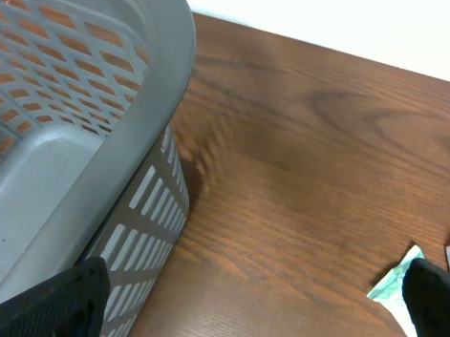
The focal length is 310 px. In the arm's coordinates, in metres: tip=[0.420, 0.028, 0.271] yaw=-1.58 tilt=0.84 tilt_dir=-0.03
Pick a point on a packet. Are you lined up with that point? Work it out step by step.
Packet: pixel (384, 294)
Going straight down, the gripper lands at: (245, 286)
Error right in the image: about 0.159 m
Error up in the image: about -0.009 m
Image right, in the arm's axes = (cos(yaw), sin(yaw)) = (cos(-1.58), sin(-1.58)) = (-0.009, -1.000)
Image up, in the arm's axes = (-sin(yaw), cos(yaw)) = (1.000, -0.009)
Move = error right * image right + error up * image up = 0.159 * (-0.009, -1.000) + (-0.009) * (1.000, -0.009) = (-0.010, -0.159) m
Goal = tip + move = (0.420, 0.028) + (-0.010, -0.159) = (0.410, -0.131) m
Length of the move = sqrt((-0.010)^2 + (-0.159)^2) = 0.159 m
Lined up (within 0.02 m)? 0.159 >= 0.02, so no
